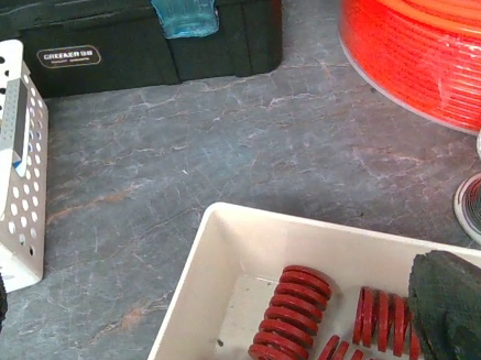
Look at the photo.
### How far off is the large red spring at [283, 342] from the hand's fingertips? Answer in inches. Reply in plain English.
My estimate: 5.7 inches.

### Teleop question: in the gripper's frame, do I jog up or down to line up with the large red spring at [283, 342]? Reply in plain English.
Shift down.

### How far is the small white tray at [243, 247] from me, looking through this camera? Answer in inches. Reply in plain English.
Looks like 9.7 inches.

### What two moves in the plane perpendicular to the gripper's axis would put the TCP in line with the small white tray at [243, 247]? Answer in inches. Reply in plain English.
Move 1.1 inches right and 3.9 inches down.

